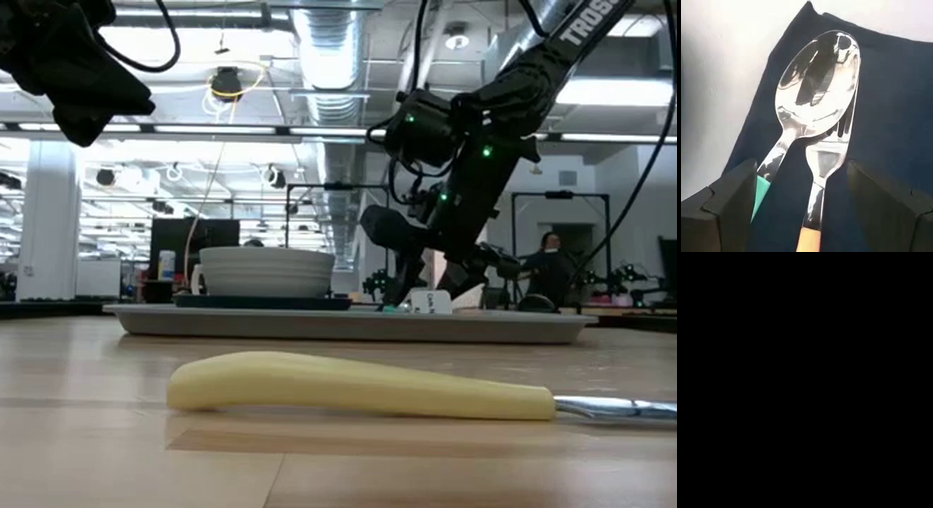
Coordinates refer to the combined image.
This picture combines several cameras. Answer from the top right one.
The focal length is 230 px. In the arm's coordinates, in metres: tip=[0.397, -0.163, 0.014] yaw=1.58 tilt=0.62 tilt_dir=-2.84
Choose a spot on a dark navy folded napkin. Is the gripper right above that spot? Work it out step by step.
Dark navy folded napkin: pixel (919, 119)
Spot straight below the gripper: (806, 168)
Error right in the image ≈ 0.062 m
Error up in the image ≈ 0.025 m
Image right, in the arm's axes = (cos(yaw), sin(yaw)) = (cos(1.58), sin(1.58)) = (-0.009, 1.000)
Image up, in the arm's axes = (-sin(yaw), cos(yaw)) = (-1.000, -0.009)
Move = error right × image right + error up × image up = 0.062 × (-0.009, 1.000) + 0.025 × (-1.000, -0.009) = (-0.026, 0.062) m
New position = tip + move = (0.397, -0.163) + (-0.026, 0.062) = (0.371, -0.101) m
Length of the move = √((-0.026)² + 0.062²) = 0.067 m
Lined up (within 0.02 m)? 0.067 ≥ 0.02, so no
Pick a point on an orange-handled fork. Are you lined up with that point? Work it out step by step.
Orange-handled fork: pixel (824, 164)
Spot straight below the gripper: (806, 168)
Error right in the image ≈ 0.011 m
Error up in the image ≈ 0.002 m
Image right, in the arm's axes = (cos(yaw), sin(yaw)) = (cos(1.58), sin(1.58)) = (-0.009, 1.000)
Image up, in the arm's axes = (-sin(yaw), cos(yaw)) = (-1.000, -0.009)
Move = error right × image right + error up × image up = 0.011 × (-0.009, 1.000) + 0.002 × (-1.000, -0.009) = (-0.002, 0.011) m
New position = tip + move = (0.397, -0.163) + (-0.002, 0.011) = (0.395, -0.152) m
Length of the move = √((-0.002)² + 0.011²) = 0.011 m
Lined up (within 0.02 m)? 0.011 < 0.02, so yes
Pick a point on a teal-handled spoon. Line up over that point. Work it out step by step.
Teal-handled spoon: pixel (817, 66)
Spot straight below the gripper: (806, 168)
Error right in the image ≈ 0.010 m
Error up in the image ≈ 0.060 m
Image right, in the arm's axes = (cos(yaw), sin(yaw)) = (cos(1.58), sin(1.58)) = (-0.009, 1.000)
Image up, in the arm's axes = (-sin(yaw), cos(yaw)) = (-1.000, -0.009)
Move = error right × image right + error up × image up = 0.010 × (-0.009, 1.000) + 0.060 × (-1.000, -0.009) = (-0.060, 0.009) m
New position = tip + move = (0.397, -0.163) + (-0.060, 0.009) = (0.337, -0.154) m
Length of the move = √((-0.060)² + 0.009²) = 0.061 m
Lined up already (within 0.02 m)? 0.061 ≥ 0.02, so no
